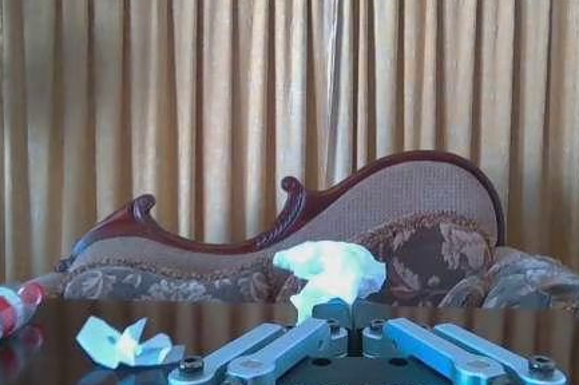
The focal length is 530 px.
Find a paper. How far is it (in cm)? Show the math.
Location: (111, 348)
Edges: (129, 365), (131, 325)
Size in pixels = sqrt((131 - 129)**2 + (365 - 325)**2) = 40 px
Real size ~ 4.5 cm
Depth = focal length * real size / size in pixels = 530 * 4.5 / 40 = 59.6 cm
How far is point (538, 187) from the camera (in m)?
2.562
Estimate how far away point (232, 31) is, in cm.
250.7
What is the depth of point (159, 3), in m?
2.503
